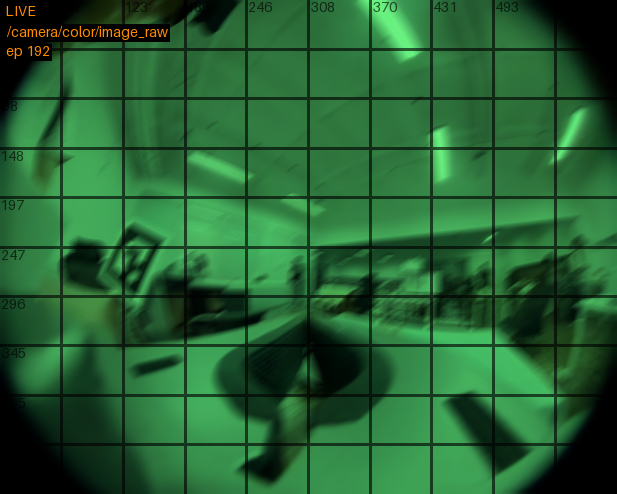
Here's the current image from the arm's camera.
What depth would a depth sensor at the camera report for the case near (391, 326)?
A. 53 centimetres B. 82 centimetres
B. 82 centimetres
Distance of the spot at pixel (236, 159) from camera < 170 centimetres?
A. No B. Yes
A. No
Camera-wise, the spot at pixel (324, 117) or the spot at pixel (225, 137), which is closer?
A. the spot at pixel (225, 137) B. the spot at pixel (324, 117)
B. the spot at pixel (324, 117)
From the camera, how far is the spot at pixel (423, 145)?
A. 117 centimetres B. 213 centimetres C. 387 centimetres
B. 213 centimetres
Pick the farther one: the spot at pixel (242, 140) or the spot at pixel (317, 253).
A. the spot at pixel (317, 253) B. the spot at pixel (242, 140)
A. the spot at pixel (317, 253)
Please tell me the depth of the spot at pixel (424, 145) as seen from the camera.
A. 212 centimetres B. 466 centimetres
A. 212 centimetres
